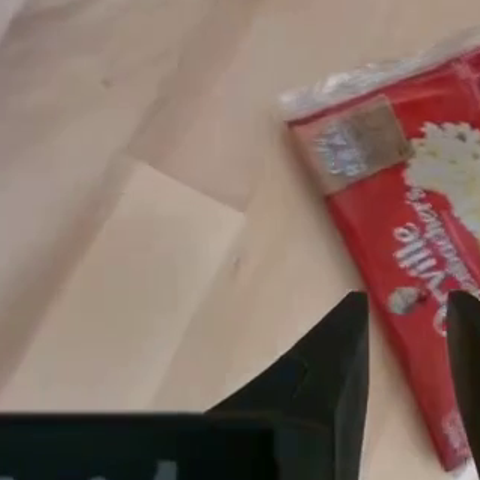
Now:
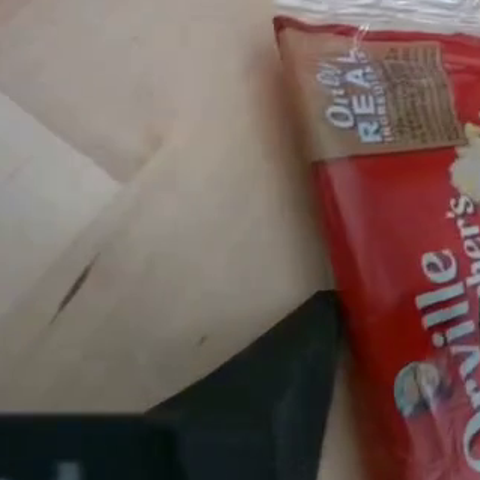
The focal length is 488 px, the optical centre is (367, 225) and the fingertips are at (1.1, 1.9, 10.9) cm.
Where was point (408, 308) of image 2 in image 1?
[392, 260]
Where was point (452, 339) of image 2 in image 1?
[421, 270]
